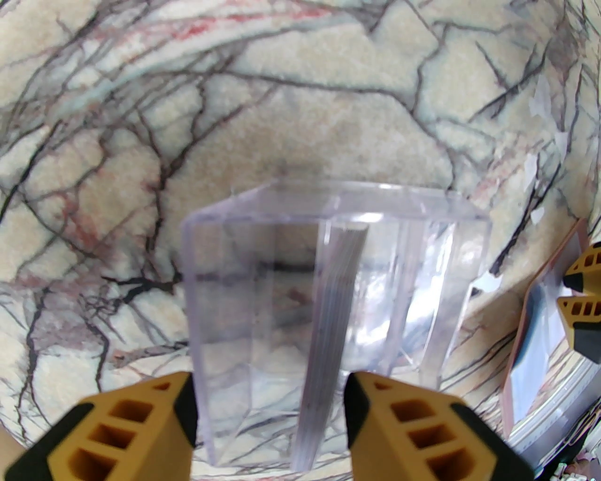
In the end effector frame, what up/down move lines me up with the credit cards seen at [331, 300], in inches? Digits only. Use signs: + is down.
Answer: -1.3
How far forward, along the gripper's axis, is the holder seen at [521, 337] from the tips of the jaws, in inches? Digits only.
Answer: 0.7
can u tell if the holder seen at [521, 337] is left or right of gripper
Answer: right
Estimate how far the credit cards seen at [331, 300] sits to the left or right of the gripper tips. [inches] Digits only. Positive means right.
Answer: +0.8
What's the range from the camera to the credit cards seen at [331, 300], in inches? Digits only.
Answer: 2.9
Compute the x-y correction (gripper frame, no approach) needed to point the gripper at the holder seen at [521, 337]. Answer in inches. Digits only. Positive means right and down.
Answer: +6.0, +1.2
